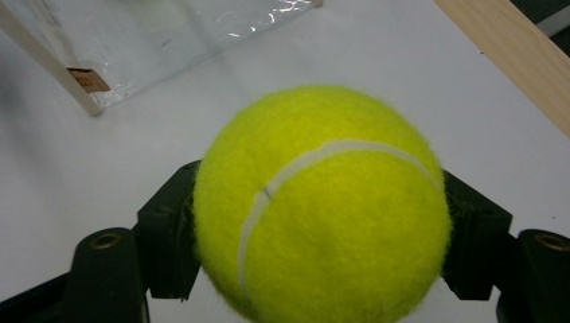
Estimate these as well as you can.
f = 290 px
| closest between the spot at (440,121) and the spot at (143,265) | spot at (143,265) |
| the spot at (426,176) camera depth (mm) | 65 |
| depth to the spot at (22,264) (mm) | 226 |
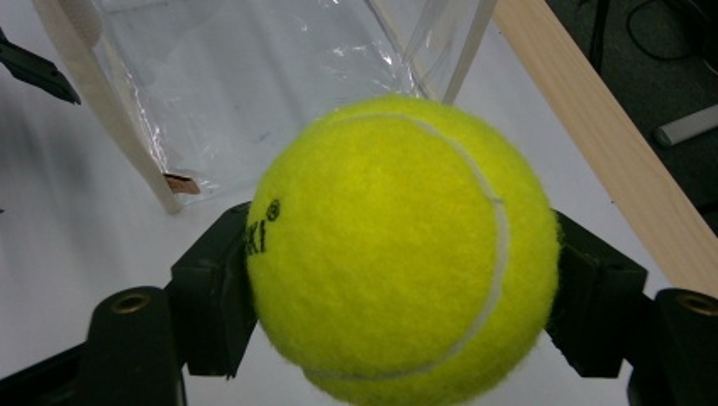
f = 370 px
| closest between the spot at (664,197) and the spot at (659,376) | spot at (659,376) |
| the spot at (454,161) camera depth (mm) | 64 |
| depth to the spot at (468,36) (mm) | 252 |
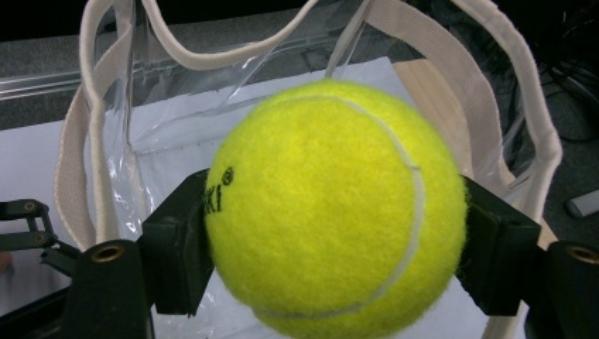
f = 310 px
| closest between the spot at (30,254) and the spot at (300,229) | spot at (300,229) |
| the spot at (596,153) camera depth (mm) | 1284 |
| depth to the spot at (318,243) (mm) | 60 |
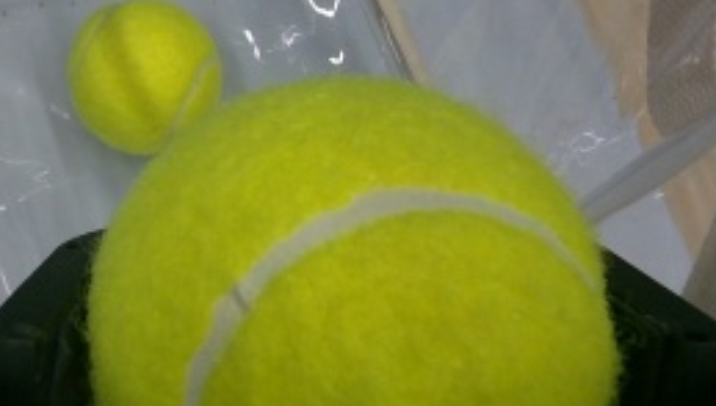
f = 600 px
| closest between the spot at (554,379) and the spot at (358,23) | spot at (554,379) |
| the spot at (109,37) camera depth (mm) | 230 |
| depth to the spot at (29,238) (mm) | 262 |
